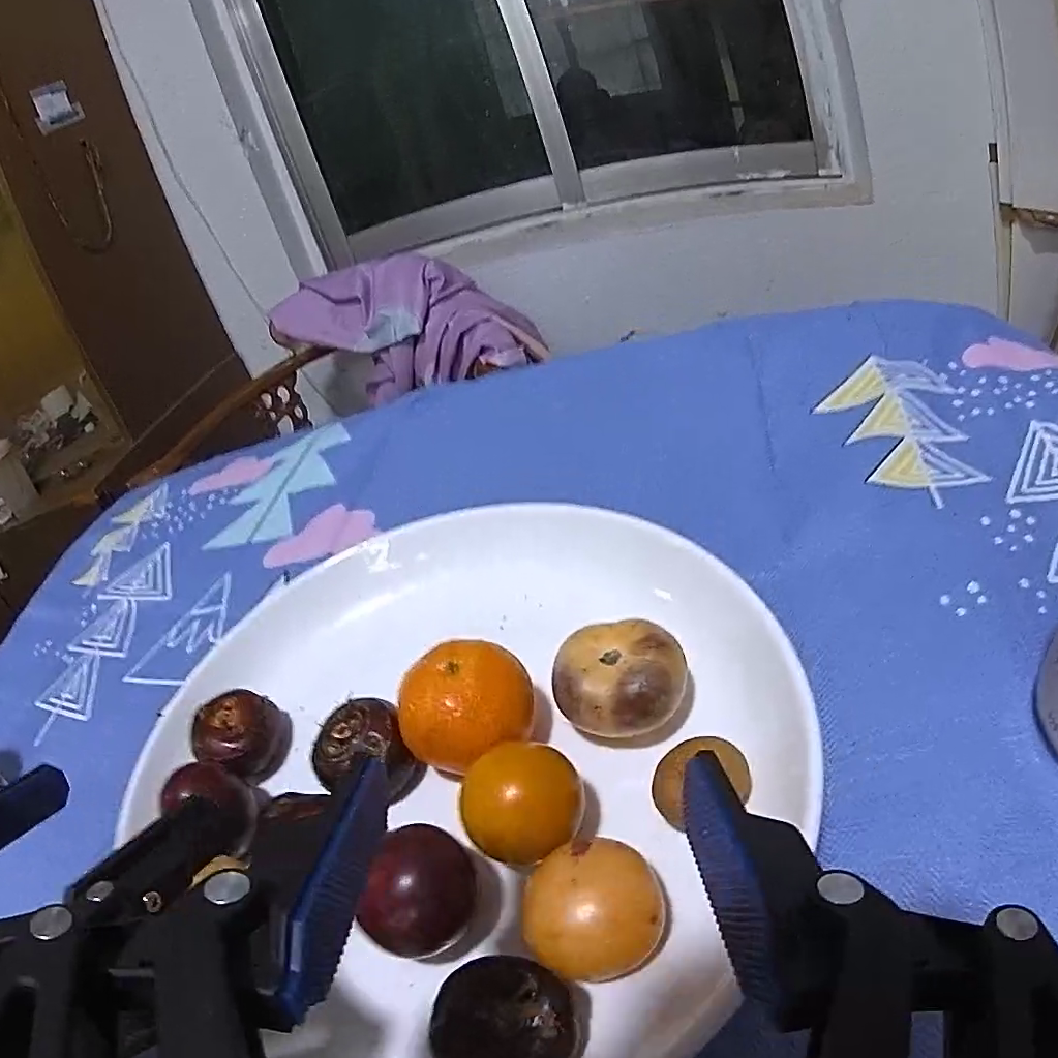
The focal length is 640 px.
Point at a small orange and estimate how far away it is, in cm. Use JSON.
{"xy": [467, 698], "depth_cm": 20.0}
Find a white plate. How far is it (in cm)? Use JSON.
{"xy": [519, 576], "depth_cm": 27.7}
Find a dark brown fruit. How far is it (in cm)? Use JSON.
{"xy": [502, 1020], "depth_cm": 13.3}
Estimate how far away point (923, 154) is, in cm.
80.7
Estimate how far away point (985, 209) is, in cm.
83.9
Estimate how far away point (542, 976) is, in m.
0.143
